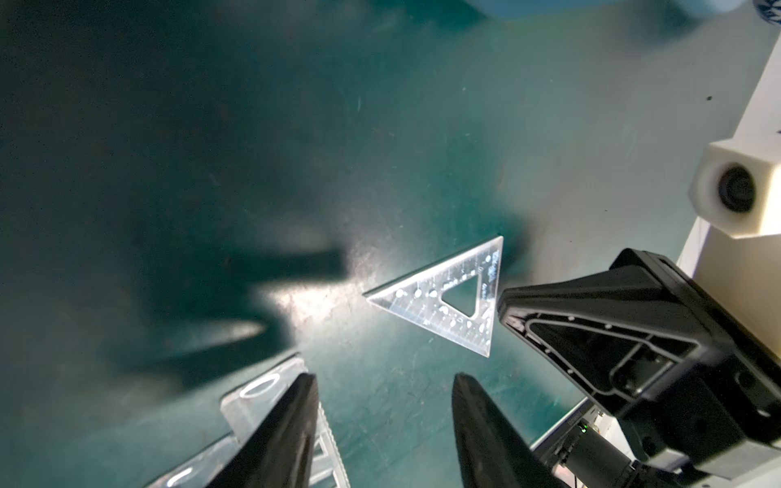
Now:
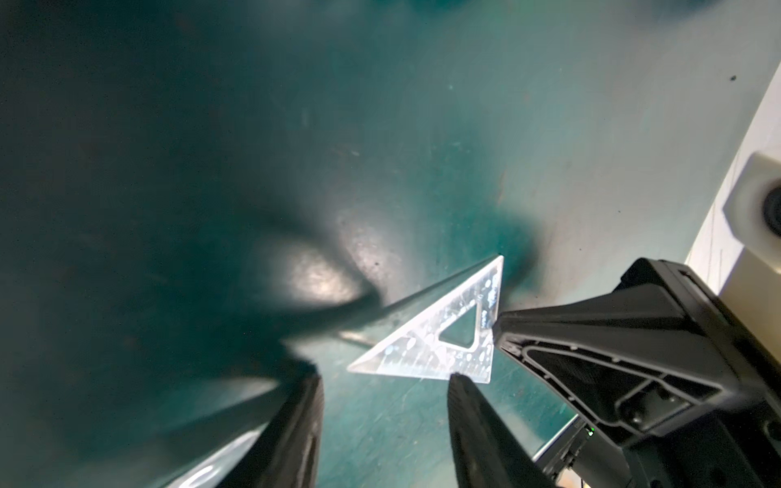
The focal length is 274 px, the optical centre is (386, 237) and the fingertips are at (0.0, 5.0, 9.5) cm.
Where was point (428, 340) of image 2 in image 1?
[432, 296]
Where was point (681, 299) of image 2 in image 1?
[660, 278]
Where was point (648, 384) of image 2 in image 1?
[637, 350]
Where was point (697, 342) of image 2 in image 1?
[676, 309]
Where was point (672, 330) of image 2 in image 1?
[654, 300]
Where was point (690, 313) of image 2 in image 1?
[668, 288]
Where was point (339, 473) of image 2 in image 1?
[358, 416]
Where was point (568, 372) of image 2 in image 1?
[566, 348]
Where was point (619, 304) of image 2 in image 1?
[608, 280]
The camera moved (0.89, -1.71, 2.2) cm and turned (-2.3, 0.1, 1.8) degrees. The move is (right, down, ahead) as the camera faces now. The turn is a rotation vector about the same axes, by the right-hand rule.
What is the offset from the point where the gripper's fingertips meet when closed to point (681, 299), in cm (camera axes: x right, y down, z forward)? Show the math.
Match in image 1: (660, 278)
Lens distortion: small
Without the rotation = (660, 278) rotated by (2.3, -0.1, -1.8) degrees = (659, 258)
Parallax in y = 258 - 299 = -41 px
Pixels from centre = 258 - 237 = 21 px
Depth = (focal length * move down - pixels from centre * move ahead) / parallax = (274 * (-1.71) - 21 * 2.2) / (-41) = (-468.54 - 46.2) / (-41) = -514.74 / (-41) = 12.6 cm
Right of the camera ~ 13.6 cm
Down from the camera ~ 2.7 cm
Offset = (right, down, depth) - fingertips = (13.6, 2.7, 12.6) - (0.0, 5.0, 9.5) = (13.6, -2.3, 3.1) cm
If I closed now, would that point be between the fingertips? no
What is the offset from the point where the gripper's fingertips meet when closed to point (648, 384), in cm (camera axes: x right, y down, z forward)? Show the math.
Match in image 1: (637, 350)
Lens distortion: small
Without the rotation = (637, 350) rotated by (2.3, -0.1, -1.8) degrees = (636, 329)
Parallax in y = 329 - 384 = -55 px
Pixels from centre = 329 - 237 = 92 px
Depth = (focal length * move down - pixels from centre * move ahead) / parallax = (274 * (-1.71) - 92 * 2.2) / (-55) = (-468.54 - 202.4) / (-55) = -670.94 / (-55) = 12.2 cm
Right of the camera ~ 11.7 cm
Down from the camera ~ 6.2 cm
Offset = (right, down, depth) - fingertips = (11.7, 6.2, 12.2) - (0.0, 5.0, 9.5) = (11.7, 1.2, 2.7) cm
If I closed now, would that point be between the fingertips? no
